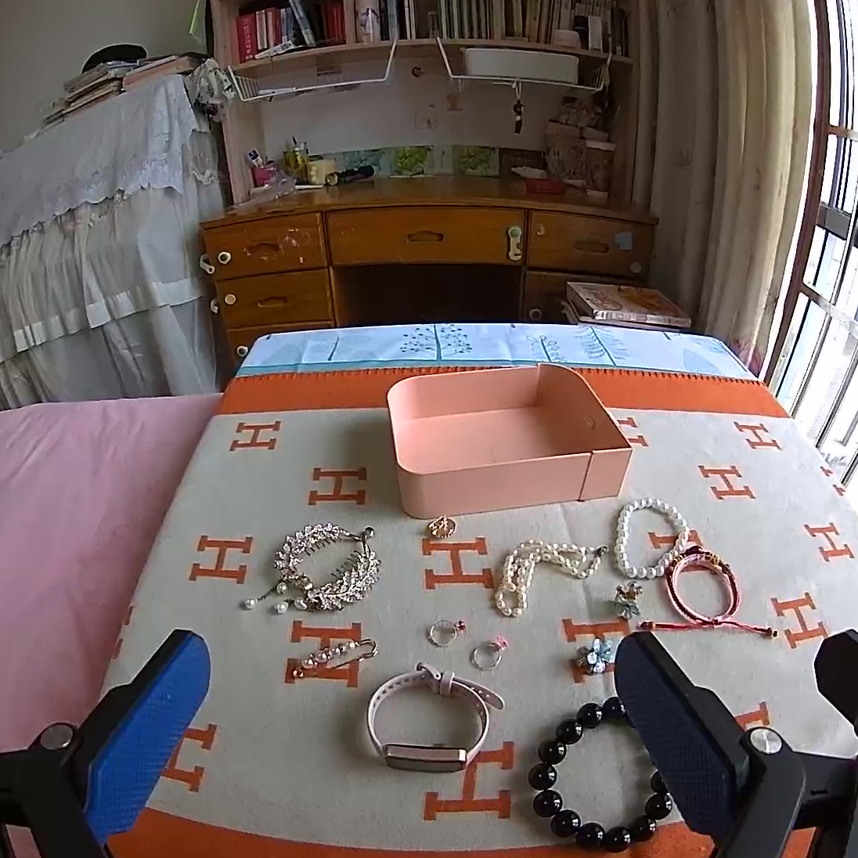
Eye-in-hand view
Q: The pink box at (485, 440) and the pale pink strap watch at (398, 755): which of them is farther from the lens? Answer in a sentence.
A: From the camera's viewpoint, the farther of the pink box at (485, 440) and the pale pink strap watch at (398, 755) is the pink box.
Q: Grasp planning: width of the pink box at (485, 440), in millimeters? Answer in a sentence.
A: The pink box at (485, 440) is approximately 186 mm in width.
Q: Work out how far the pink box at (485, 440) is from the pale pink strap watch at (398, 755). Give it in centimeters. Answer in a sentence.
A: The pink box at (485, 440) and the pale pink strap watch at (398, 755) sit about 27.7 cm from each other.
